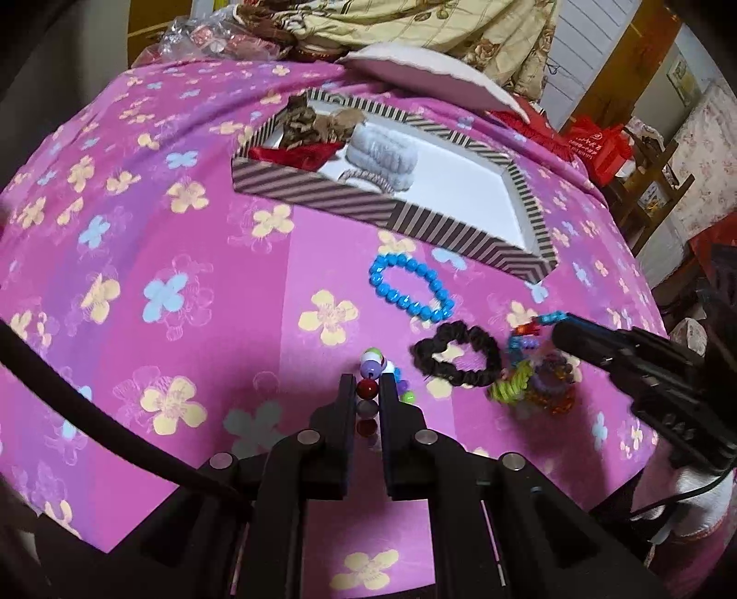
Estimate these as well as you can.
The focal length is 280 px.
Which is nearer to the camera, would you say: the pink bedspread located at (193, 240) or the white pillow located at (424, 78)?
the pink bedspread

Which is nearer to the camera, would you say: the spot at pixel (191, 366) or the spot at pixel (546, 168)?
the spot at pixel (191, 366)

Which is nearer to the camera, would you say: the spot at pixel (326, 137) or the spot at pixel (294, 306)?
the spot at pixel (294, 306)

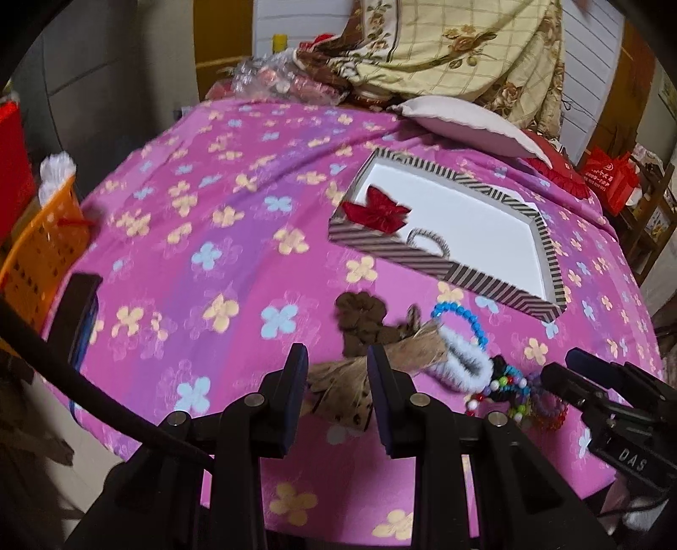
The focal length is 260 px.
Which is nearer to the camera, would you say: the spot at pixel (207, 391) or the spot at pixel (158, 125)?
the spot at pixel (207, 391)

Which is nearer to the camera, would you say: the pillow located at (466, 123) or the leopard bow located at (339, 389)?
the leopard bow

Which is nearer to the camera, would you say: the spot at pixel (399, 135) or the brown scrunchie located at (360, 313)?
the brown scrunchie located at (360, 313)

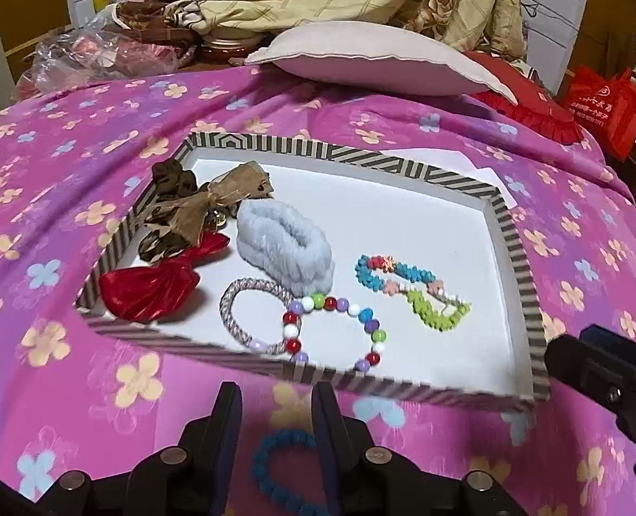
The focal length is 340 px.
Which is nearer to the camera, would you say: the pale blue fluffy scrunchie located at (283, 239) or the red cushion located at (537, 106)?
the pale blue fluffy scrunchie

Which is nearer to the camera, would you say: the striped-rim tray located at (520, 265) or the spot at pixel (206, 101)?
the striped-rim tray located at (520, 265)

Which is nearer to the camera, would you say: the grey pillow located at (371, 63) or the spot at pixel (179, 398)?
the spot at pixel (179, 398)

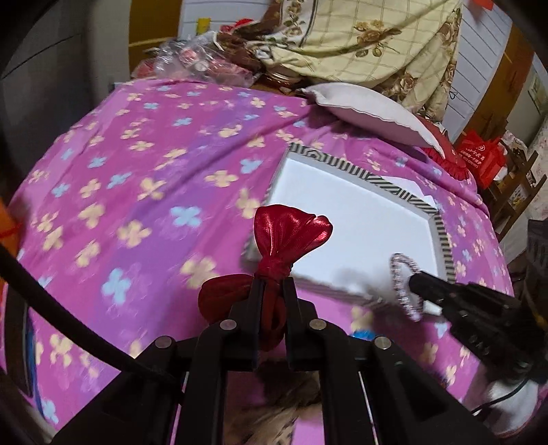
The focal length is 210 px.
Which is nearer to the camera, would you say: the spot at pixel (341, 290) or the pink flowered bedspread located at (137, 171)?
the spot at pixel (341, 290)

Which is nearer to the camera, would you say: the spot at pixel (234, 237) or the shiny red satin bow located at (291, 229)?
the shiny red satin bow located at (291, 229)

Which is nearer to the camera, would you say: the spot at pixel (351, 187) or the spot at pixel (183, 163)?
the spot at pixel (183, 163)

